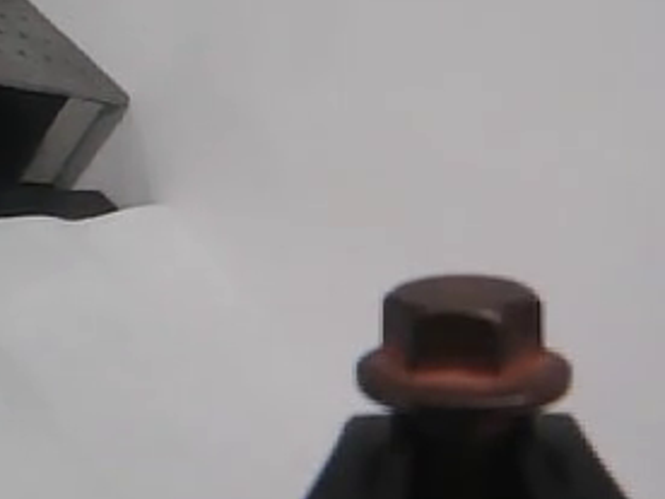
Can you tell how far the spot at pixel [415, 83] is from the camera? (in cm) 79.0cm
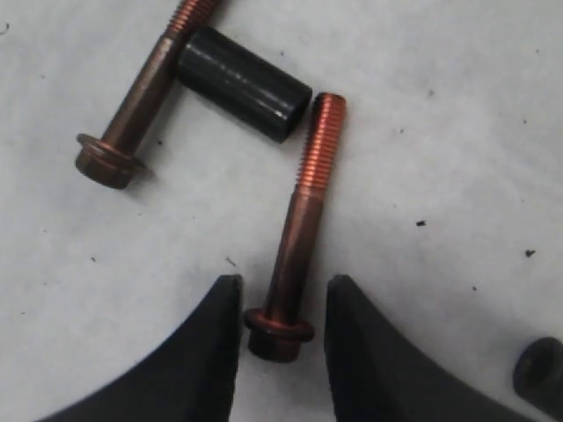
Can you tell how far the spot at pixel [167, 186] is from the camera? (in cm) 13.3cm
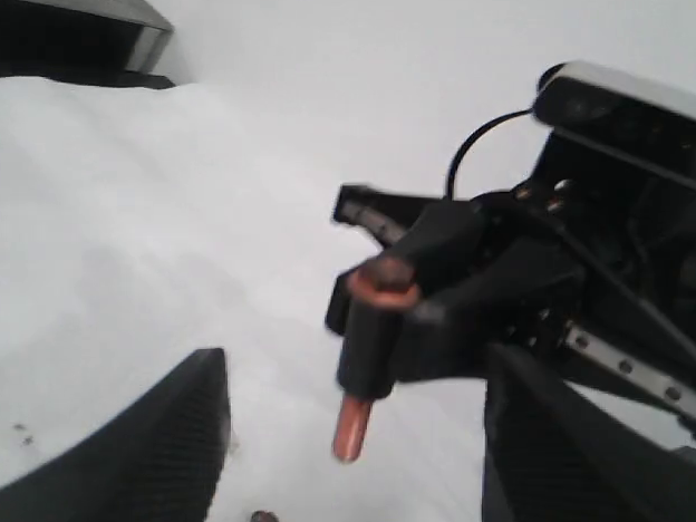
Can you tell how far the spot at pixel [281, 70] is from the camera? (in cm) 80.1cm
